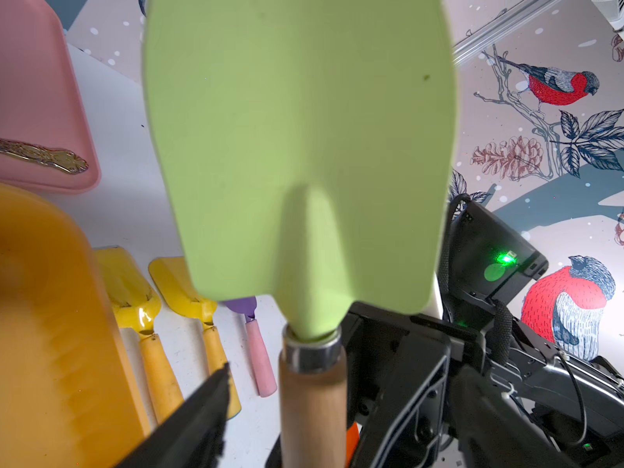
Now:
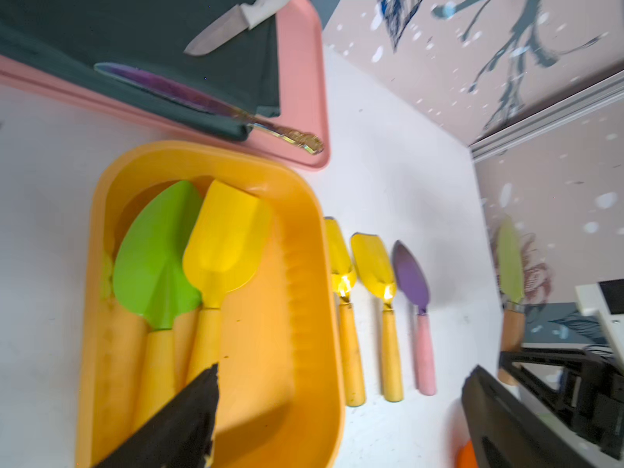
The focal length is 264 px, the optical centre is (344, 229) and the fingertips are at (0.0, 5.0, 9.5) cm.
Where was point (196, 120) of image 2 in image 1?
out of view
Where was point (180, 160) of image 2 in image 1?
out of view
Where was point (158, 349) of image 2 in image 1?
out of view
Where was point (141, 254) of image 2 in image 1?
out of view
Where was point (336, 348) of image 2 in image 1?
[134, 390]
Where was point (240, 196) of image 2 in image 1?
out of view
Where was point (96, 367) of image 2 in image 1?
out of view
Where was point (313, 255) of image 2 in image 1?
[82, 290]
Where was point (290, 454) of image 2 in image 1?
out of view
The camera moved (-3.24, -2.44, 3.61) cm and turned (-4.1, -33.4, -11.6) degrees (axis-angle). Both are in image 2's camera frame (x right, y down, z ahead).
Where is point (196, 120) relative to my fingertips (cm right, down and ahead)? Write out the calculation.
In image 1: out of view, so can't triangulate
Estimated depth ≈ 25.2 cm
Right of the camera ≈ -14.1 cm
Down from the camera ≈ -9.8 cm
From the fingertips = (right, down, depth) − fingertips = (-14.1, -9.8, 25.2) − (0.0, 5.0, 9.5) = (-14.1, -14.8, 15.7) cm
Between the fingers? no
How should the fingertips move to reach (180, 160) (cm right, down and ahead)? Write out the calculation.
In image 1: out of view, so can't triangulate
Estimated depth ≈ 19.2 cm
Right of the camera ≈ -11.9 cm
Down from the camera ≈ -4.7 cm
From the fingertips = (right, down, depth) − fingertips = (-11.9, -4.7, 19.2) − (0.0, 5.0, 9.5) = (-11.9, -9.7, 9.7) cm
Between the fingers? no
